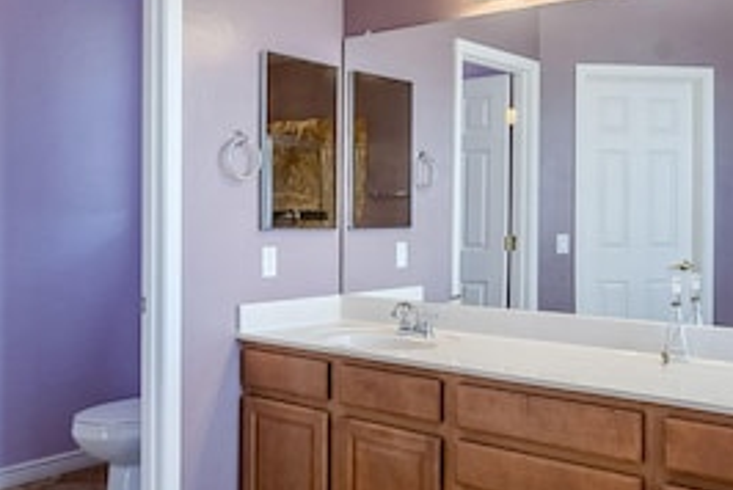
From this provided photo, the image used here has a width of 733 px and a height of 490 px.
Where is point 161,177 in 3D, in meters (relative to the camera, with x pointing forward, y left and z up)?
(2.73, 0.67, 0.23)

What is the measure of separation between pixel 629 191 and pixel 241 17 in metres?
1.49

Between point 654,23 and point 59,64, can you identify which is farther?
point 59,64

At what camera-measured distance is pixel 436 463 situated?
2.44m

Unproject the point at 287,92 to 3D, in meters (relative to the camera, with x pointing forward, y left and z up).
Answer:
(3.13, 0.29, 0.59)

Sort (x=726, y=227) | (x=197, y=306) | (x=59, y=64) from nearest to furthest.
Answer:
(x=726, y=227) → (x=197, y=306) → (x=59, y=64)

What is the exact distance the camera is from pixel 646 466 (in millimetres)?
2019

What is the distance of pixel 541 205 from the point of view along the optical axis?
2805mm

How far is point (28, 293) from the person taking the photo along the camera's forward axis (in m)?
3.84

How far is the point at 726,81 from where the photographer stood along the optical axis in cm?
240

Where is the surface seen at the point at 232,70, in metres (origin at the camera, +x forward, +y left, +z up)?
(2.93, 0.47, 0.63)

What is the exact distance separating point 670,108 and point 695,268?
1.63 feet

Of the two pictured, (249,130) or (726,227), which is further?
(249,130)

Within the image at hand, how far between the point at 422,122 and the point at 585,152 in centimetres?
71

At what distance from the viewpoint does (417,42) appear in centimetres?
312

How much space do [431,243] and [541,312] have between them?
540mm

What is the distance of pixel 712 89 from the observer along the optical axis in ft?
7.97

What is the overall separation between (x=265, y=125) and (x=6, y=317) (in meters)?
1.62

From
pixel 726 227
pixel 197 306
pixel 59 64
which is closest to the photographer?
pixel 726 227

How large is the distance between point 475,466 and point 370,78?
5.30 feet

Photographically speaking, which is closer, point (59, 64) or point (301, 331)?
point (301, 331)

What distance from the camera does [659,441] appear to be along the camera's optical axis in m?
1.99

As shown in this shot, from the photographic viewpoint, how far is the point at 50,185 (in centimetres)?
388
